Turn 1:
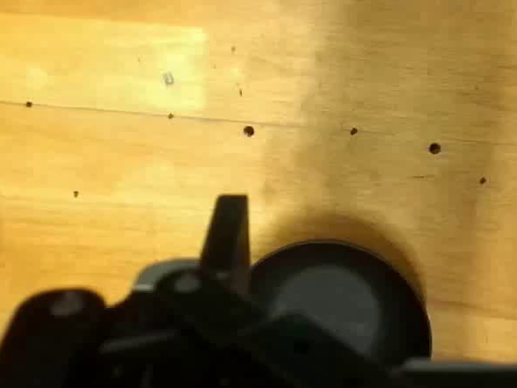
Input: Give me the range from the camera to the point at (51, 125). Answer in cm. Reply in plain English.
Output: 59.4 centimeters.
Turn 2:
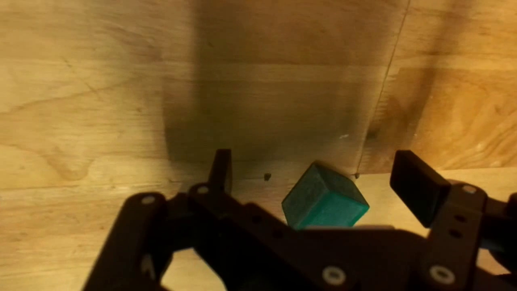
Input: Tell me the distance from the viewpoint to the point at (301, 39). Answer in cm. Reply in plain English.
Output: I'd say 15.3 centimeters.
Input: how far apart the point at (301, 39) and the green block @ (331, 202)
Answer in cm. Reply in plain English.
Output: It's about 9.2 centimeters.
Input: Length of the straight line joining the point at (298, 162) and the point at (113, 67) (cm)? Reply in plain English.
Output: It comes to 11.7 centimeters.
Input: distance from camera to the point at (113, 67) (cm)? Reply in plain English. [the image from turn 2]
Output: That's 14.6 centimeters.
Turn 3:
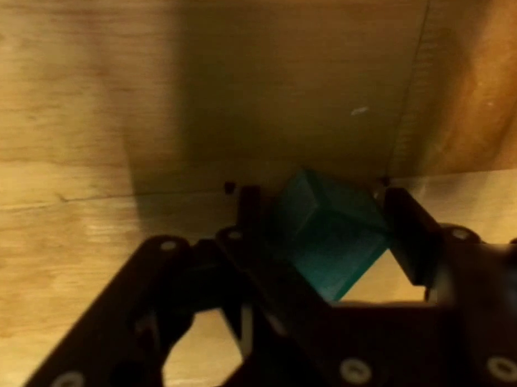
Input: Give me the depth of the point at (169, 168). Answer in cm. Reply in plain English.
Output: 14.8 centimeters or so.
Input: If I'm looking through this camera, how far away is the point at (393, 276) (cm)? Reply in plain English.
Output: 20.1 centimeters from the camera.
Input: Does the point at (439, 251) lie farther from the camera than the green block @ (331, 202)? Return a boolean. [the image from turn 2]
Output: False
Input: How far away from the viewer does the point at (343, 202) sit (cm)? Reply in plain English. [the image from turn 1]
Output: I'd say 55.4 centimeters.
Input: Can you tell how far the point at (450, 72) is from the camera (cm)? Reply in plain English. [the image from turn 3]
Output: It's 14.4 centimeters away.
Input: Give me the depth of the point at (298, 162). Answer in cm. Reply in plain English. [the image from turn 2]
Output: I'd estimate 19.1 centimeters.
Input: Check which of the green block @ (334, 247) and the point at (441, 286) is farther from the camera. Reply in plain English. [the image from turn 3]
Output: It would be the green block @ (334, 247).
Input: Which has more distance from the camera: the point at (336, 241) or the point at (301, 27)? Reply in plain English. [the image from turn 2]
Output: The more distant is the point at (301, 27).
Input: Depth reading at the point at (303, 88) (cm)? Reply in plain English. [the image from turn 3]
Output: The point at (303, 88) sits about 13.9 centimeters away.
